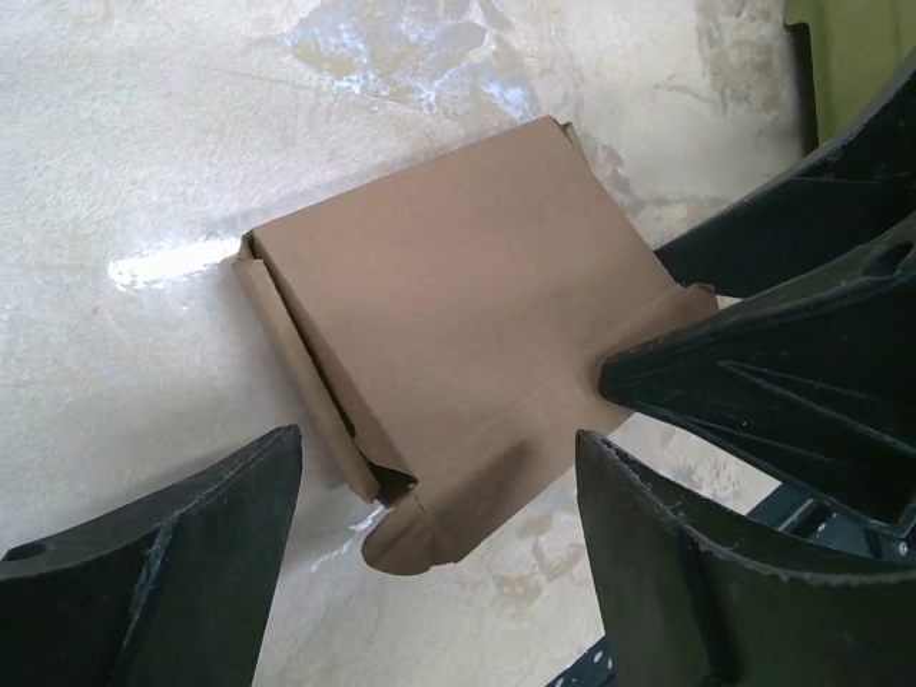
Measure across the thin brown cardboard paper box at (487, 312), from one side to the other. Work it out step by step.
Physical size ≈ 10.4 cm
Edges: (422, 165), (559, 474)
Size in pixels = sqrt((559 - 422)^2 + (474 - 165)^2) = 338 px
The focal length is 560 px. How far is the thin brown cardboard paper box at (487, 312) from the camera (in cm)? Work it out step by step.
Distance from the camera = focal length * physical size / size in pixels = 560 * 10.4 / 338 = 17.2 cm
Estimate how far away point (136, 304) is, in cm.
16.0
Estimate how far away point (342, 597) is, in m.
0.19
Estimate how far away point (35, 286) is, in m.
0.15
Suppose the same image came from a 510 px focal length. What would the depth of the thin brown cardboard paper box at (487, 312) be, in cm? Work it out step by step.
Distance from the camera = focal length * physical size / size in pixels = 510 * 10.4 / 338 = 15.7 cm
